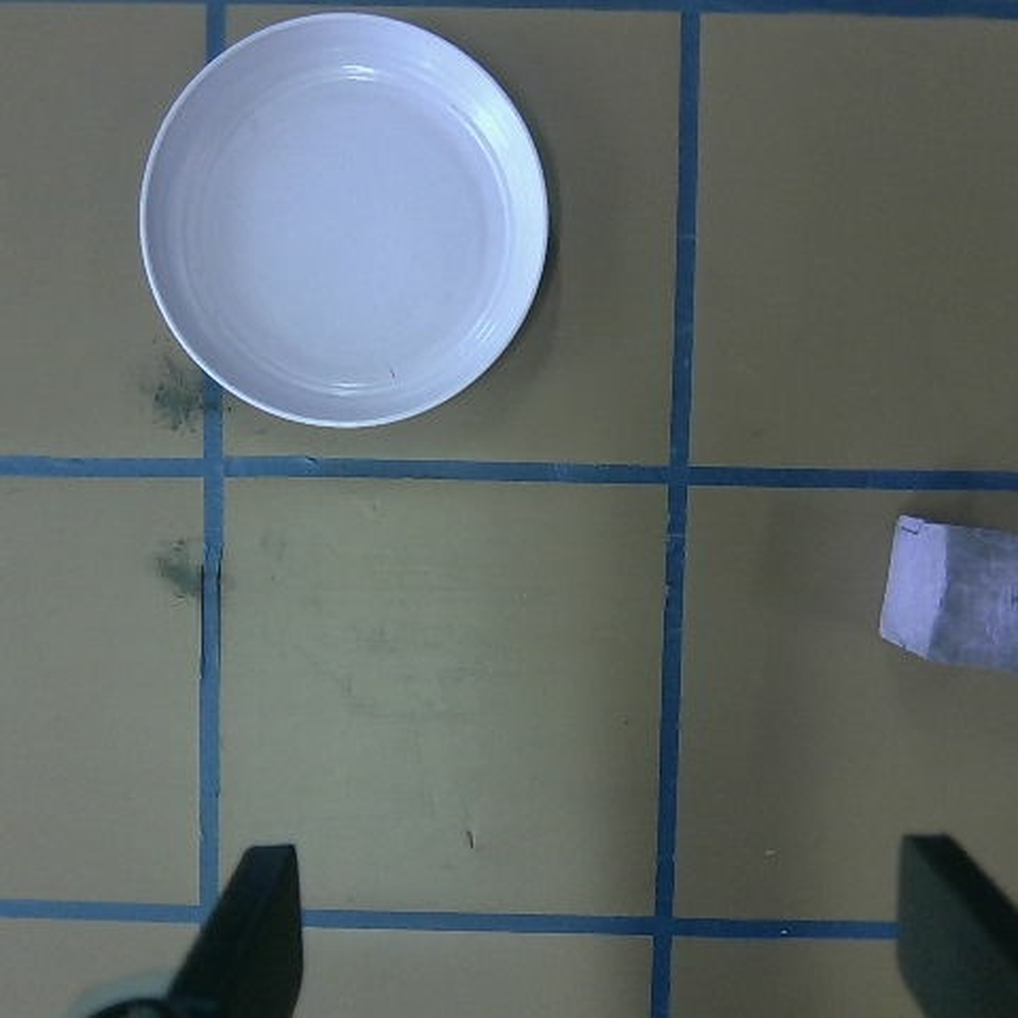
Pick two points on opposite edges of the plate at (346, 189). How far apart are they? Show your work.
Physical size ~ 19.8 cm
Edge pixels: (141, 219), (548, 219)
Size in the image = 548 - 141 = 407 px
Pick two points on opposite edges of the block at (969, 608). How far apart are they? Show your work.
Physical size ~ 6.2 cm
Edge pixels: (961, 664), (982, 530)
Size in the image = sqrt((982 - 961)**2 + (664 - 530)**2) = 136 px
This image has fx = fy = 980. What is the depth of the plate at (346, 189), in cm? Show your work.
Depth = focal length * physical size / size in the image = 980 * 19.8 / 407 = 47.7 cm
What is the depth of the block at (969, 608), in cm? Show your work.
Depth = focal length * physical size / size in the image = 980 * 6.2 / 136 = 44.7 cm
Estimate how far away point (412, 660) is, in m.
0.509
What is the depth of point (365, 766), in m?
0.512
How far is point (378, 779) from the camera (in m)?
0.512
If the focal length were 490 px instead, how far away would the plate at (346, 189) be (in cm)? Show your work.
Depth = focal length * physical size / size in the image = 490 * 19.8 / 407 = 23.8 cm
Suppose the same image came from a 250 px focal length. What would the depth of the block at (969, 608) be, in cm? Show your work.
Depth = focal length * physical size / size in the image = 250 * 6.2 / 136 = 11.4 cm
